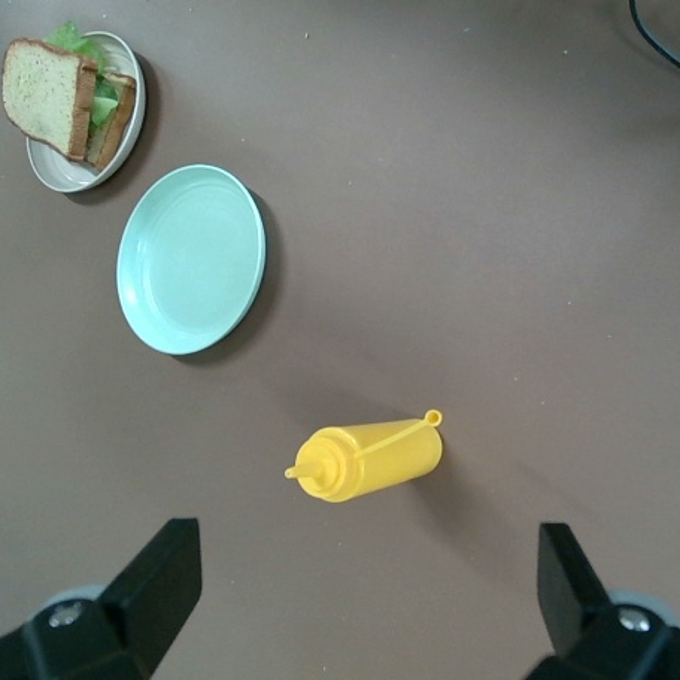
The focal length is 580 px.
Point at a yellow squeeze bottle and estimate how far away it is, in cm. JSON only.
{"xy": [346, 463], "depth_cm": 35.4}
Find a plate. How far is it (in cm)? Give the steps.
Pixel: (191, 255)
Edge pixels: (161, 351), (222, 168)
Span in the image = sqrt((222 - 161)^2 + (351 - 168)^2) = 193 px
Physical span: about 19.9 cm
Depth = focal length * physical span / span in the image = 580 * 19.9 / 193 = 59.8 cm
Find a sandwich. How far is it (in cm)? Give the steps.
Pixel: (72, 105)
Edge pixels: (11, 44), (118, 141)
Span in the image = sqrt((118 - 11)^2 + (141 - 44)^2) = 144 px
Physical span: about 15.9 cm
Depth = focal length * physical span / span in the image = 580 * 15.9 / 144 = 64.0 cm
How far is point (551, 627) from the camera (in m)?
0.134
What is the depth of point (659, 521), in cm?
40.8
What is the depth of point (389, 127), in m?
0.537
